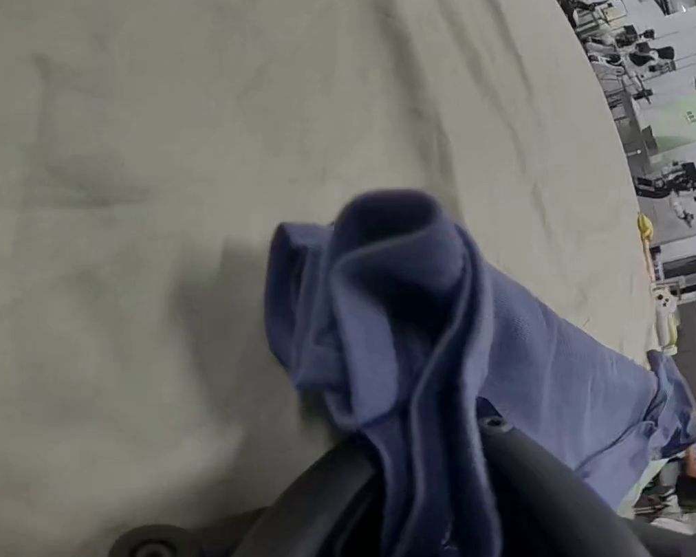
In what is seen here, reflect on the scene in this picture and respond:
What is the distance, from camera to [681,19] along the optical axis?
3995 millimetres

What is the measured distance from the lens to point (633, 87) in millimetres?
3768

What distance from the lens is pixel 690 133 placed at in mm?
3645

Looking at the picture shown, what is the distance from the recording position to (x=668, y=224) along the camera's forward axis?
3830 mm

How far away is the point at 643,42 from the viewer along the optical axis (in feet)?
11.616
